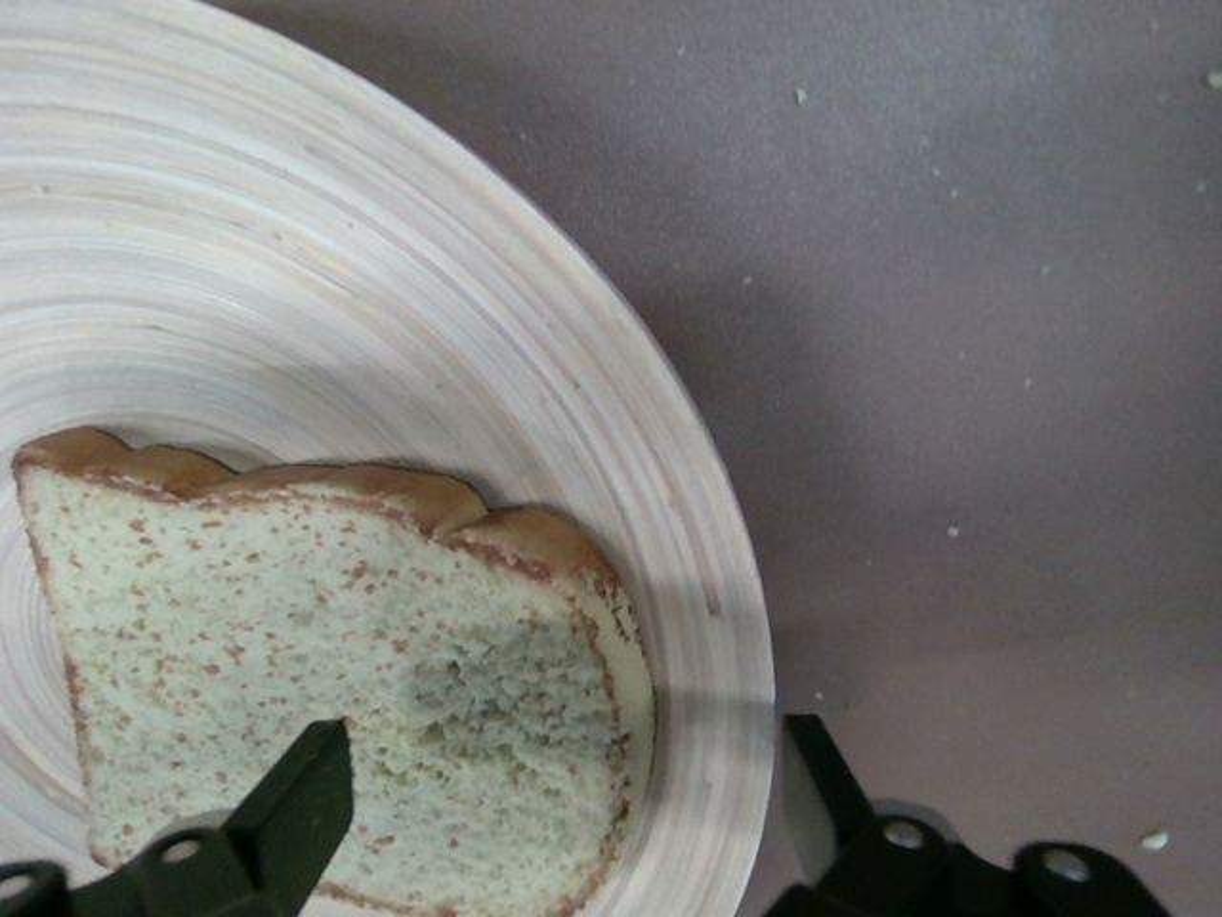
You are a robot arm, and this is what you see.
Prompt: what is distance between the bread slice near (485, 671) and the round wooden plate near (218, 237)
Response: 107 millimeters

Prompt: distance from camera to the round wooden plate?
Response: 153 millimeters

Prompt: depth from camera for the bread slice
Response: 158 millimeters

